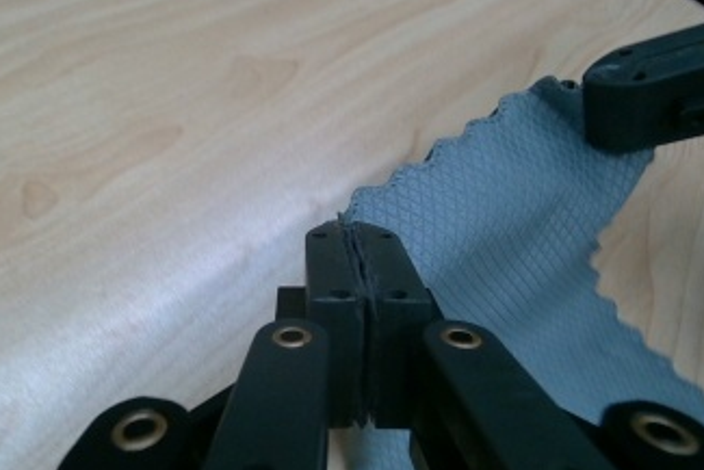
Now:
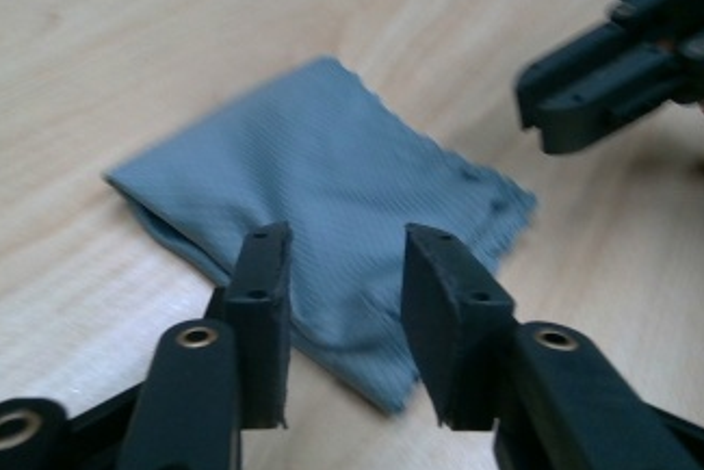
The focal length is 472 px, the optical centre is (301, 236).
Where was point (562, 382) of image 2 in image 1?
on the gripper
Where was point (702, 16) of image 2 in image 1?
out of view
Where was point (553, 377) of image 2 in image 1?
on the gripper
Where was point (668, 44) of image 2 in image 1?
out of view
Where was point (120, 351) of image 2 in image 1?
out of view
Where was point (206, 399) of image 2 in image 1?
on the gripper
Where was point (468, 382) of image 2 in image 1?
on the gripper
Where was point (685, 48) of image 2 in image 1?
out of view
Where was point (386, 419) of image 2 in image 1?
out of view
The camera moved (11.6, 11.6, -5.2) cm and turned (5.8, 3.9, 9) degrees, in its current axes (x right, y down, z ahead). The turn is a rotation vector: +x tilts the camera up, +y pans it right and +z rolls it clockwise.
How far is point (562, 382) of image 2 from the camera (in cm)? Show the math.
Match in image 1: it moves with the camera, so can't triangulate
Depth ≈ 6.0 cm
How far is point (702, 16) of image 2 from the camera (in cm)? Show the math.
Match in image 1: out of view, so can't triangulate
Depth ≈ 16.9 cm
